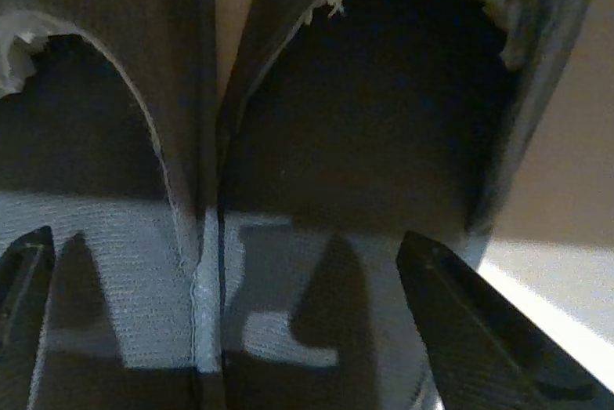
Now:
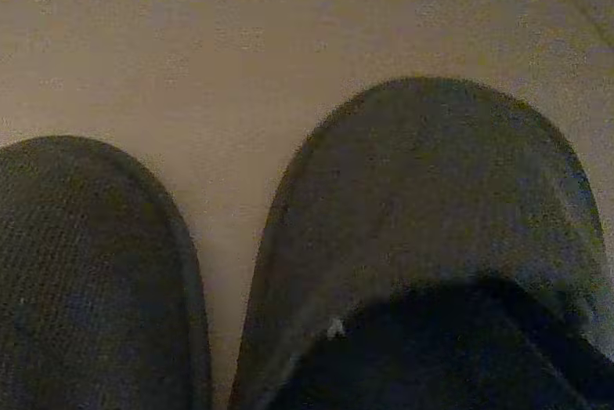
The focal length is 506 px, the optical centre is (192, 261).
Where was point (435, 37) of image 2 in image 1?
out of view
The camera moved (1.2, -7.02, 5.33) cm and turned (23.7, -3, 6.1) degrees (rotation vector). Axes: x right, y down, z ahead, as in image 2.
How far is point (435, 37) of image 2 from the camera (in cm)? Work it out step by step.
Match in image 1: out of view, so can't triangulate
Depth ≈ 23.7 cm
